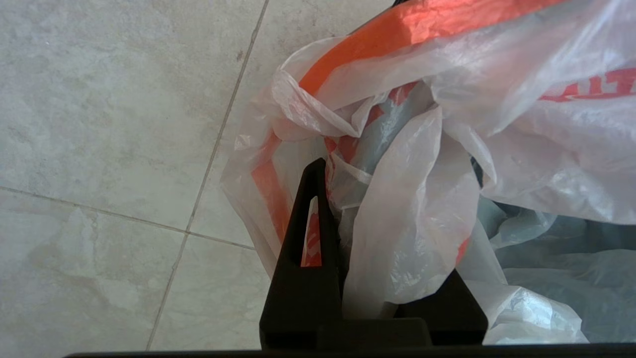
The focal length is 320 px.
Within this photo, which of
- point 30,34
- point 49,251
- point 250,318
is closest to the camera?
point 30,34

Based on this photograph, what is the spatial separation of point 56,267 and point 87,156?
125mm

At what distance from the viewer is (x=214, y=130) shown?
339mm

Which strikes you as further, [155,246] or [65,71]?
[155,246]

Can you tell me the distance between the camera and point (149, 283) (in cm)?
36.4

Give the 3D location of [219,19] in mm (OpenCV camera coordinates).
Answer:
(-96, -163, 321)

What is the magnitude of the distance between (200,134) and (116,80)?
0.090 metres

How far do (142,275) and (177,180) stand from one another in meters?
0.118

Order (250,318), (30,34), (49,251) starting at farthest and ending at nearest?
(250,318) → (49,251) → (30,34)

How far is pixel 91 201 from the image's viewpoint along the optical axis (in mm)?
327

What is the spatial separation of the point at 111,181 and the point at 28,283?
13.8 centimetres

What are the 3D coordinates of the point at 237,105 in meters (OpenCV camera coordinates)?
(-0.083, -0.082, 0.341)

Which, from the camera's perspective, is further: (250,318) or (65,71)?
(250,318)

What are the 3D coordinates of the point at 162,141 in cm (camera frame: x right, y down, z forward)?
(-15.7, -4.2, 33.0)

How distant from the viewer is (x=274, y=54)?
0.340 m

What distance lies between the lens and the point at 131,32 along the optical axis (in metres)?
0.302

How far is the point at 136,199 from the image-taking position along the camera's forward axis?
33.8 cm

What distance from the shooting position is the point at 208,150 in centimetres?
34.4

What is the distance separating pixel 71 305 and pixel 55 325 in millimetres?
30

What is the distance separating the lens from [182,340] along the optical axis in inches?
15.53

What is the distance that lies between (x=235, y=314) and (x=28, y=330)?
0.216m

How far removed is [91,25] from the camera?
0.961 ft

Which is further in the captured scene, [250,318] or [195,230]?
[250,318]
